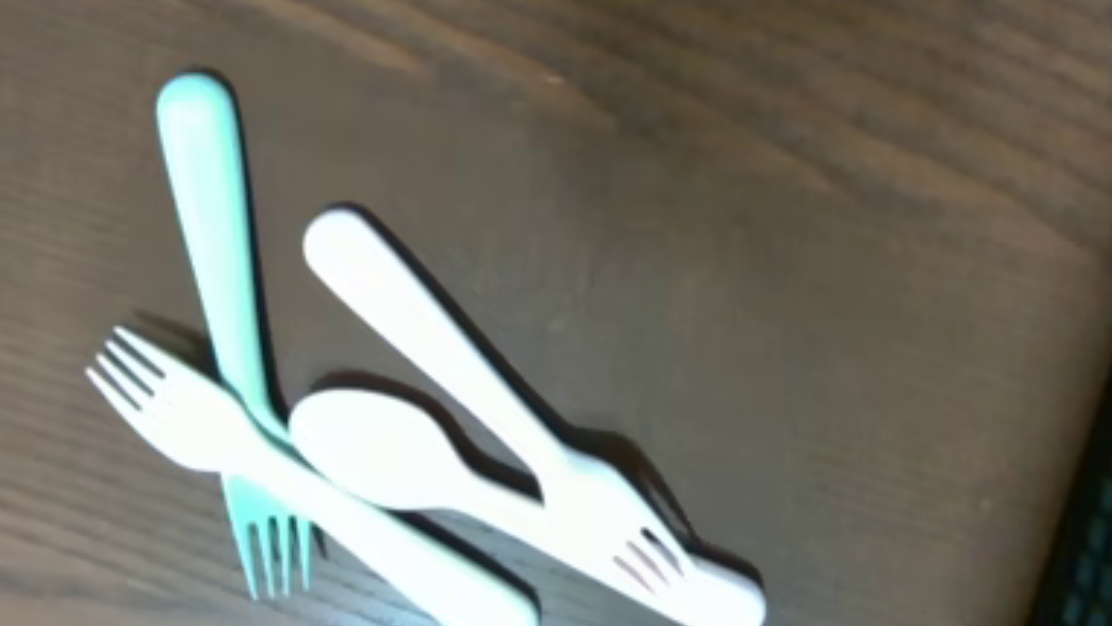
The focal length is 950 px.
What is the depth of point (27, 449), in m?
0.298
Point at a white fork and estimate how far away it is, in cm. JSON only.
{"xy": [176, 406], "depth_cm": 28.2}
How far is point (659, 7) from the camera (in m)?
0.292
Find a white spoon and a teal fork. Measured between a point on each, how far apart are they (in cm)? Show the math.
White spoon: pixel (371, 438), depth ≈ 29.1 cm
Teal fork: pixel (196, 115), depth ≈ 28.3 cm
Offset in the image plane ≈ 11.0 cm
Depth offset = 29.1 − 28.3 = 0.8 cm
Distance = √(offset in the image plane² + depth offset²) = √(11.0² + 0.8²) = 11.0 cm
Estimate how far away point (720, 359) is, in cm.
30.2
